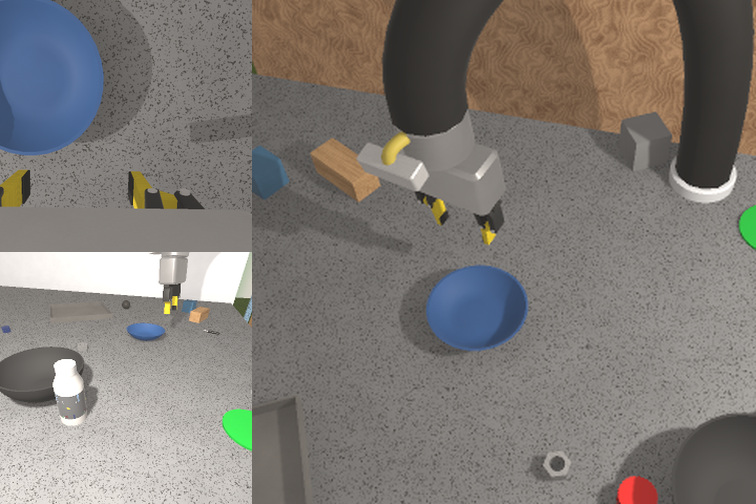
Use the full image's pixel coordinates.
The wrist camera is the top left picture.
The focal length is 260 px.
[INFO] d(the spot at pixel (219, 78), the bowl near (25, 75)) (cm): 16.3
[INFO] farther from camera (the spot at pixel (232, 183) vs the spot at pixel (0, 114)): spot at pixel (232, 183)
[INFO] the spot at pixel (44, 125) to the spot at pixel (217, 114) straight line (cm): 15.0
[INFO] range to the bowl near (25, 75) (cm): 21.3
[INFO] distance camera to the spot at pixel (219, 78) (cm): 22.6
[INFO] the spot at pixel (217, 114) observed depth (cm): 23.3
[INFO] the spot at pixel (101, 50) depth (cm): 21.5
